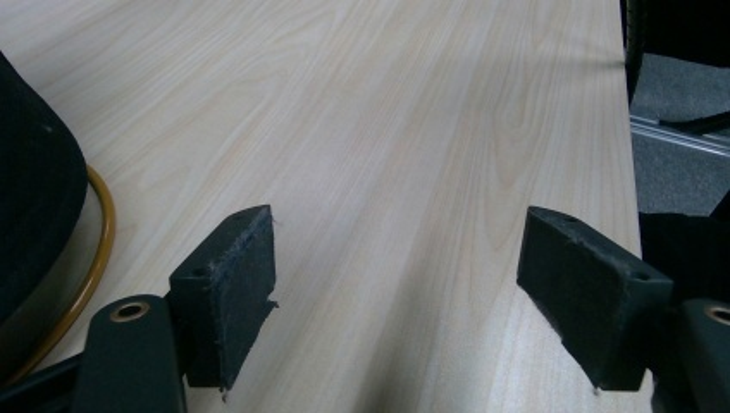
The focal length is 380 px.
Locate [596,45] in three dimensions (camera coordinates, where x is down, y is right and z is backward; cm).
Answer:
(-13.1, 18.8, -30.1)

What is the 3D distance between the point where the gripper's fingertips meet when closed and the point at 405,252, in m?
0.07

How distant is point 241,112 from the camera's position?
0.24 m

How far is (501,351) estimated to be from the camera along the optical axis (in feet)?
0.50

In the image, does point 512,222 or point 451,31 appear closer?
point 512,222

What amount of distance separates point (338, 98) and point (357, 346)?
16.0 cm

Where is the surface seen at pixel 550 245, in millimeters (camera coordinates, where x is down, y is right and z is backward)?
(9, 44, -88)

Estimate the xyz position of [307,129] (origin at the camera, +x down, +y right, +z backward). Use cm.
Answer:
(-4.7, -3.5, -22.8)

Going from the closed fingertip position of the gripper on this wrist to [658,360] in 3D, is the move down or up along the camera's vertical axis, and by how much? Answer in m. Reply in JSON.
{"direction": "down", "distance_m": 0.021}

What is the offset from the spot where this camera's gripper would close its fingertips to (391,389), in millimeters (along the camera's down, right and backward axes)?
(63, 1, -30)

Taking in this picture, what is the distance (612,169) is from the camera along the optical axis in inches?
8.59

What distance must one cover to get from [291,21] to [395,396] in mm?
286

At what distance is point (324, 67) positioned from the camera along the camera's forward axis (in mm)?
268

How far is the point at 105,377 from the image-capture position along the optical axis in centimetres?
5.2

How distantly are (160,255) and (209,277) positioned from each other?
0.416ft

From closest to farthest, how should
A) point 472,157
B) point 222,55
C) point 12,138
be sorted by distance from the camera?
1. point 12,138
2. point 472,157
3. point 222,55

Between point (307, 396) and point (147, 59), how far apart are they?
0.26 metres

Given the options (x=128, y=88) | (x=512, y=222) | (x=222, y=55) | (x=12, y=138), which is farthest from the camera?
(x=222, y=55)

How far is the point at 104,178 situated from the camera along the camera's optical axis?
20.0 cm

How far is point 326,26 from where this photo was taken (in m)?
0.30

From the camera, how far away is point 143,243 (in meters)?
0.18

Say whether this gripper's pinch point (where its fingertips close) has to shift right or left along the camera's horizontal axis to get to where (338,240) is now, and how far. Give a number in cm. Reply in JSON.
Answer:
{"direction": "left", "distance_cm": 2.3}

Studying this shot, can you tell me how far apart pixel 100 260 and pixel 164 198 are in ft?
0.14

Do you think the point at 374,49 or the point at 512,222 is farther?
the point at 374,49

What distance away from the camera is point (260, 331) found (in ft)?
0.51

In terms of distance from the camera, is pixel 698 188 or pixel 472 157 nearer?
pixel 472 157

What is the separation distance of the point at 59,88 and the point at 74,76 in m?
0.01
